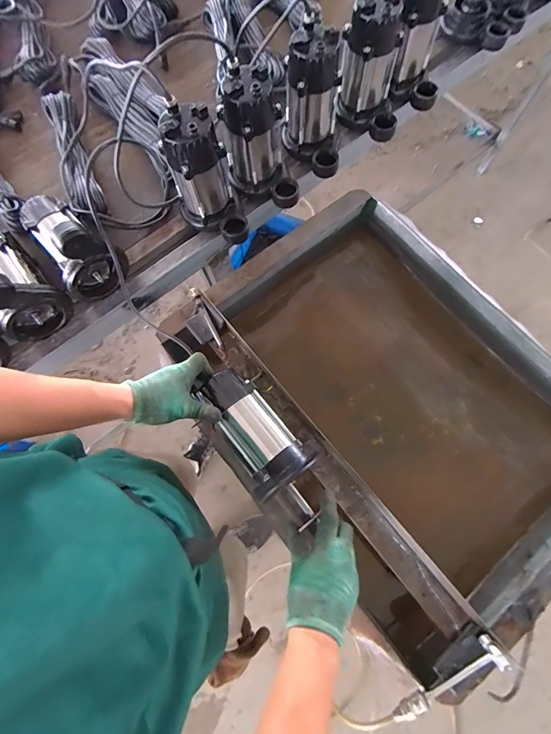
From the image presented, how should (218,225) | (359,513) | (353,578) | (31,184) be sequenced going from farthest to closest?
1. (31,184)
2. (218,225)
3. (359,513)
4. (353,578)

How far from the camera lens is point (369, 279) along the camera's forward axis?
80.2cm

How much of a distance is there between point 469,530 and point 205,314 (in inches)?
26.23

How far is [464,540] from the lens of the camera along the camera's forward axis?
2.283ft

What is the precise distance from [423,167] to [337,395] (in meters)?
1.359

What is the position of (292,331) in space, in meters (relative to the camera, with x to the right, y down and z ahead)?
(0.040, -0.084, 0.842)

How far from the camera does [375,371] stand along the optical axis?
2.741ft

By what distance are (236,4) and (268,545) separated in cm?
158.3

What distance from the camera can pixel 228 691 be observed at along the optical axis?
1.152m

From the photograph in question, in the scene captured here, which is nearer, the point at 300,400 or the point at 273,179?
the point at 273,179

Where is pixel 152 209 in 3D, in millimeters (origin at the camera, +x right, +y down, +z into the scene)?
(-259, -332, 742)

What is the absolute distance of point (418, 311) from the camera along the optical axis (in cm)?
79.9

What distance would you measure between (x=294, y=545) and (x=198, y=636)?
178 millimetres

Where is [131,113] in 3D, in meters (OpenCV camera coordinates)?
(-0.315, -0.554, 0.771)

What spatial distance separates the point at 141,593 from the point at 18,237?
2.486 feet

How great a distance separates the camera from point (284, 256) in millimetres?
733

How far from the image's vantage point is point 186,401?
1.675ft

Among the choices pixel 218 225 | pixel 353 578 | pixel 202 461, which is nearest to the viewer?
pixel 353 578

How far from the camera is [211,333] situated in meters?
0.657

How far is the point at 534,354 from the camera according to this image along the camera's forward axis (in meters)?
0.679

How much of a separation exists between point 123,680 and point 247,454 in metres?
0.313

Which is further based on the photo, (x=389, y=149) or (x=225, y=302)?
(x=389, y=149)

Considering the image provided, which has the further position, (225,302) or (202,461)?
(202,461)
